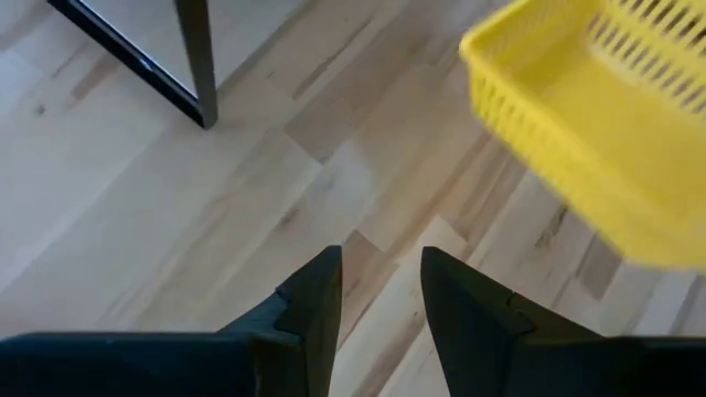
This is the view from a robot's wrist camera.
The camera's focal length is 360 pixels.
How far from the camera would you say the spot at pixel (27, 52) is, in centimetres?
The spot at pixel (27, 52) sits about 20.2 cm away.
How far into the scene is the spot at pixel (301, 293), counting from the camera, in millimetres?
The spot at pixel (301, 293) sits about 73 mm away.
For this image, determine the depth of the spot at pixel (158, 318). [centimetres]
The camera is 21.5 cm from the spot at pixel (158, 318).
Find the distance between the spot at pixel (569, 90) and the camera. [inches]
The spot at pixel (569, 90) sits about 10.9 in away.
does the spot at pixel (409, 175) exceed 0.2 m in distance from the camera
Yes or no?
yes
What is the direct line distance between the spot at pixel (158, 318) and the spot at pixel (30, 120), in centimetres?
Close to 13.5 cm.
